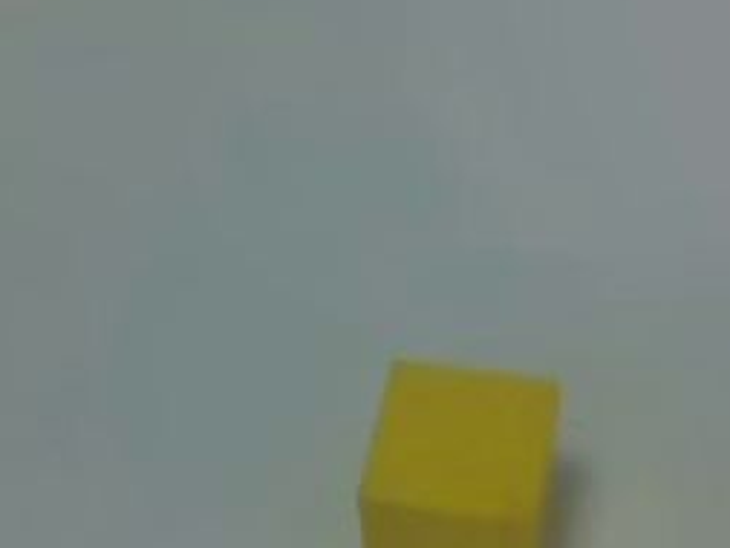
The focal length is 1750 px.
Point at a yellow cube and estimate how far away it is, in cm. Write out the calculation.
Location: (463, 454)
Opposite edges: (365, 472), (548, 496)
Size in pixels = √((548 - 365)² + (496 - 472)²) = 185 px
Real size ≈ 4.0 cm
Distance from the camera = focal length · real size / size in pixels = 1750 · 4.0 / 185 = 37.8 cm
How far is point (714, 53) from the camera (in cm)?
51.6
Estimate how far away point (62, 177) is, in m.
0.511
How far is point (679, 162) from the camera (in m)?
0.490
